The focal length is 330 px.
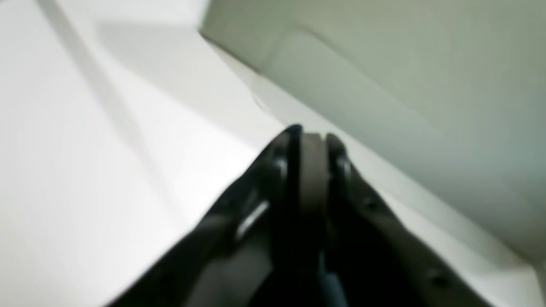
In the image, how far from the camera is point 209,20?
0.47 m

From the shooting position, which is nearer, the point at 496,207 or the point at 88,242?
the point at 88,242

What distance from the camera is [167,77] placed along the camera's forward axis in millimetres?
422

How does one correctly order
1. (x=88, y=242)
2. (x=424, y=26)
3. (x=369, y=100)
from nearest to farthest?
(x=88, y=242) < (x=424, y=26) < (x=369, y=100)

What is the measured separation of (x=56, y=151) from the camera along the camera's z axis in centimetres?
31.8

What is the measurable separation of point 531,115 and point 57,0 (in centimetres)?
60.8

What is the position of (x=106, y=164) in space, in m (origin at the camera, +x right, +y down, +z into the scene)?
(-0.160, 0.012, 0.331)

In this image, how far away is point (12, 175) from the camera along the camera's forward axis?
11.51 inches

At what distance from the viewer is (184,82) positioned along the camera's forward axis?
0.43 meters

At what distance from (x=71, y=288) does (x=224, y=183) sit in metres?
0.17

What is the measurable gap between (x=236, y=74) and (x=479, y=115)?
0.34 meters

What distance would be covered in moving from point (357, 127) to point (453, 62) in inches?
6.44

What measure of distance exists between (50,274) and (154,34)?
31.6 cm

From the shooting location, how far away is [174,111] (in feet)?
1.31

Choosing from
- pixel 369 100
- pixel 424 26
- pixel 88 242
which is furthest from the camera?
pixel 369 100

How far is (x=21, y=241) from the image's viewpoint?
0.882 ft

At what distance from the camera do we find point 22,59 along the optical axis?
1.172 ft

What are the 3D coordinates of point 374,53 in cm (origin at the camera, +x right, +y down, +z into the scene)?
(13.1, -12.8, 42.1)

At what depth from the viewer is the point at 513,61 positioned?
37.3 centimetres

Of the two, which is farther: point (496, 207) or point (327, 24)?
point (496, 207)

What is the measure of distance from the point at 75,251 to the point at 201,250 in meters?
0.26

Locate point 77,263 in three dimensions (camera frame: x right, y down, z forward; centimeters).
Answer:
(-15.9, 9.0, 27.5)

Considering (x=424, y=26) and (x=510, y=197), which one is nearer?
(x=424, y=26)
